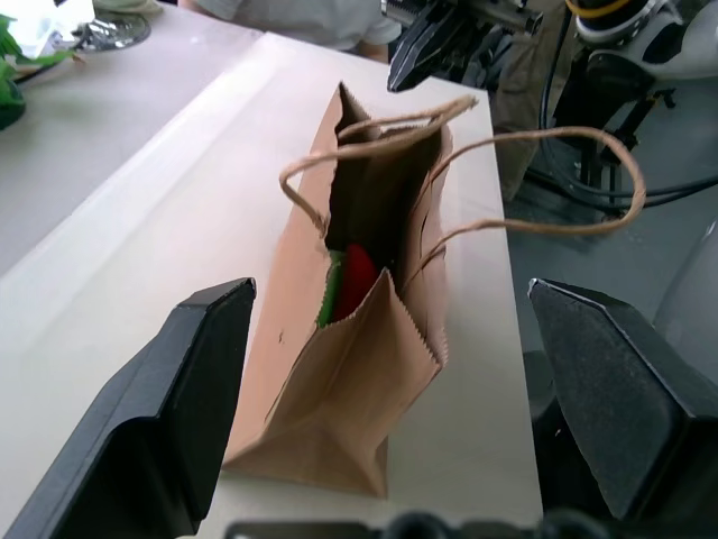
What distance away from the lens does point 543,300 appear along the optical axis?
98mm

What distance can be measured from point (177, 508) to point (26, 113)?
463mm

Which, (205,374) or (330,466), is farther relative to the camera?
(330,466)

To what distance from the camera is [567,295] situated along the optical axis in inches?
3.46

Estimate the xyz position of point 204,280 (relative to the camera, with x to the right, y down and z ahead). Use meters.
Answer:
(-0.111, 0.006, 0.314)

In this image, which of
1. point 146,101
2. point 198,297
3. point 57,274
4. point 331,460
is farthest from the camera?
point 146,101

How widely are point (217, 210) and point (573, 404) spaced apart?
334mm

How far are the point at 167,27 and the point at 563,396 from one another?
26.02 inches

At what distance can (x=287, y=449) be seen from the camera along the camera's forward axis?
0.224 meters

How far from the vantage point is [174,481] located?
0.212 feet

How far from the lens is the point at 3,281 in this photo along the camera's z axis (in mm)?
273

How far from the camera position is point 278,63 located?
573mm

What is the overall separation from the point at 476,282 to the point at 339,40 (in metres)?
0.735

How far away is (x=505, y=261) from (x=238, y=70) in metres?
0.388

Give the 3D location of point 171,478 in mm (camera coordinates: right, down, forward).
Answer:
(-28, 31, 64)

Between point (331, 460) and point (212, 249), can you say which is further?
point (212, 249)

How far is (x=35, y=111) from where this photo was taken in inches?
15.57

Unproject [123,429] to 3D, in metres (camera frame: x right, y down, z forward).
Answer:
(-0.031, 0.021, 0.057)

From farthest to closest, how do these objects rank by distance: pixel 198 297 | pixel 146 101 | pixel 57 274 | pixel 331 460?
pixel 146 101 → pixel 57 274 → pixel 331 460 → pixel 198 297

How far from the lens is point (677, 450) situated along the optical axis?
0.060 meters

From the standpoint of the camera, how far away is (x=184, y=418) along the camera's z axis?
0.206 feet

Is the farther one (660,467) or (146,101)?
(146,101)
